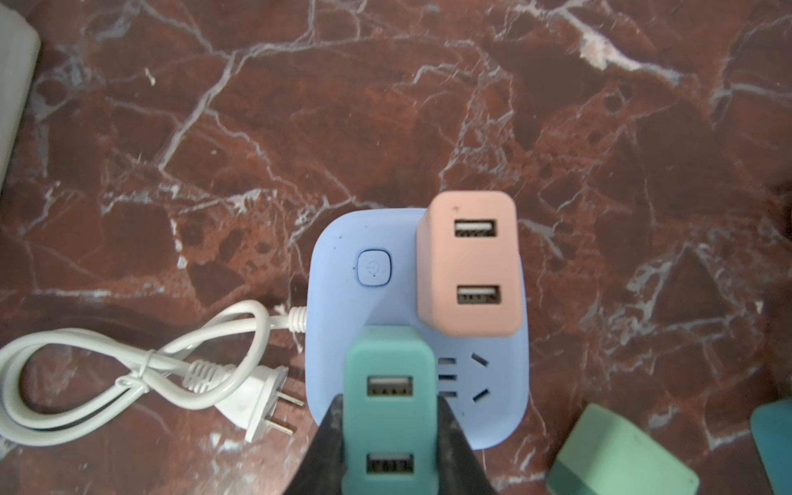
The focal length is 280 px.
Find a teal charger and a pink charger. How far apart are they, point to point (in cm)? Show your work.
Teal charger: pixel (390, 386), depth ~ 7.6 cm
Pink charger: pixel (471, 265), depth ~ 8.0 cm
Gap in the image plane ~ 3.8 cm
Depth gap = 8.0 - 7.6 = 0.4 cm
Distance = sqrt(gap in the image plane**2 + depth gap**2) = sqrt(3.8**2 + 0.4**2) = 3.8 cm
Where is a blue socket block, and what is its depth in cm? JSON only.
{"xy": [338, 308], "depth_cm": 11.9}
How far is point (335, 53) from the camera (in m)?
0.176
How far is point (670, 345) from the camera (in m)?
0.152
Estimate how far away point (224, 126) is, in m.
0.169
